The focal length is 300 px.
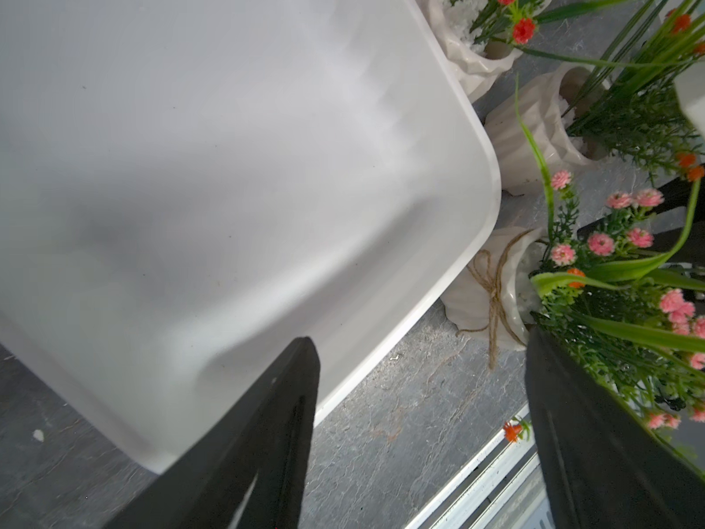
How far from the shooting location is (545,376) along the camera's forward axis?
0.250 ft

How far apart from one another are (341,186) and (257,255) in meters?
0.08

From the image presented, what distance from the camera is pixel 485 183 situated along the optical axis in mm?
191

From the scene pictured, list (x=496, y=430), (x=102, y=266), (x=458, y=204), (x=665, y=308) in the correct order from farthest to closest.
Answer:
(x=496, y=430) → (x=458, y=204) → (x=102, y=266) → (x=665, y=308)

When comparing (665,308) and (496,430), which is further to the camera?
(496,430)

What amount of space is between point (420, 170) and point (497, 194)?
0.06 m

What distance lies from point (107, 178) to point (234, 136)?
76 millimetres

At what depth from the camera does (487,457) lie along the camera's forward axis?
271mm

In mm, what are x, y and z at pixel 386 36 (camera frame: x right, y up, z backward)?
(24, 145, -194)

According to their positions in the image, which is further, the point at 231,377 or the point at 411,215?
the point at 411,215

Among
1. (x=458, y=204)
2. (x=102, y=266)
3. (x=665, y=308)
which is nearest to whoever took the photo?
(x=665, y=308)

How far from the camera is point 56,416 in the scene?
0.16 metres

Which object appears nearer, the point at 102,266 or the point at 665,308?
the point at 665,308

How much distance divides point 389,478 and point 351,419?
5.4 centimetres

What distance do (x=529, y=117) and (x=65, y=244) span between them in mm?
319

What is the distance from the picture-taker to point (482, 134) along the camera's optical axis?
0.19 metres

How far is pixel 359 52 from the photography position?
21.0cm

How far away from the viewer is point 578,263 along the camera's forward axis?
6.12 inches

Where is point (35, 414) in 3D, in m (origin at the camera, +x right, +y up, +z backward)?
(-0.152, -0.067, -0.158)

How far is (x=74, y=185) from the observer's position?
0.17m

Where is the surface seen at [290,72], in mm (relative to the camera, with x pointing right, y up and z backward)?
(-46, 136, -225)

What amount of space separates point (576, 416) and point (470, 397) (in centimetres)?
23.4

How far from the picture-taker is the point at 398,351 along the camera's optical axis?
0.25 m
